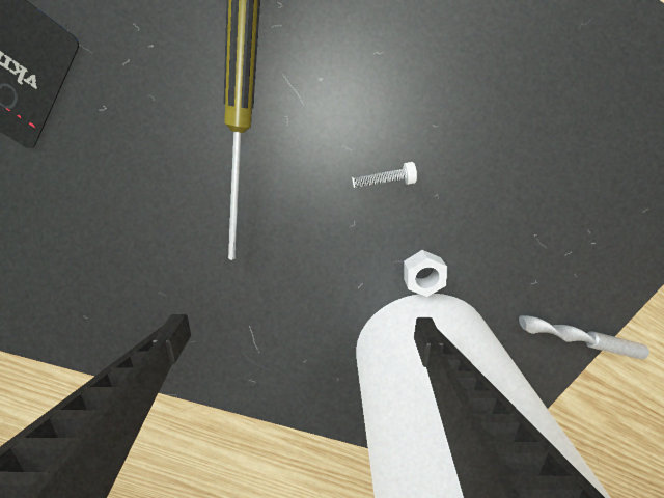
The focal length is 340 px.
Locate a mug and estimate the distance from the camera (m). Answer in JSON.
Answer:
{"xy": [411, 404], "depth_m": 0.131}

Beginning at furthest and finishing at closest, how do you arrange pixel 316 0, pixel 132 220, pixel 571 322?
pixel 571 322 > pixel 132 220 > pixel 316 0

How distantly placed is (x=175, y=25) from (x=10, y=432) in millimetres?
271

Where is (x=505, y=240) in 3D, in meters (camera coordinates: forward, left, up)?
(0.175, -0.089, 0.005)

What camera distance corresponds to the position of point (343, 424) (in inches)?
8.99

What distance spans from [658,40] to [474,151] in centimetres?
8.1

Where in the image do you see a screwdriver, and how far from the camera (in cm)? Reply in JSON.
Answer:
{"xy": [240, 86], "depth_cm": 13.3}

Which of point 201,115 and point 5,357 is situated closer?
point 201,115

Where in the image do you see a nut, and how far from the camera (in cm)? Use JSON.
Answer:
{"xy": [429, 281], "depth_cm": 17.9}

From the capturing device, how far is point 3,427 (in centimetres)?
22.2

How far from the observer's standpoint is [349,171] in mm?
159

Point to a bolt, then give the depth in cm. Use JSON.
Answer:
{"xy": [389, 176], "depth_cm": 15.3}

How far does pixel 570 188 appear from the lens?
165 mm

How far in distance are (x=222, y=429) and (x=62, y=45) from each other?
223 mm

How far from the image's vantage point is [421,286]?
0.574 feet

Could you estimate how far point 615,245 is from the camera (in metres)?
0.178

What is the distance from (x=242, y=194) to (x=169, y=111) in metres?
0.046

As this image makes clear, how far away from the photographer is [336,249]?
0.175 meters

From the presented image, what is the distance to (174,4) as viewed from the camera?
131mm

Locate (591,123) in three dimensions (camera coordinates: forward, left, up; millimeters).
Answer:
(153, -117, 56)
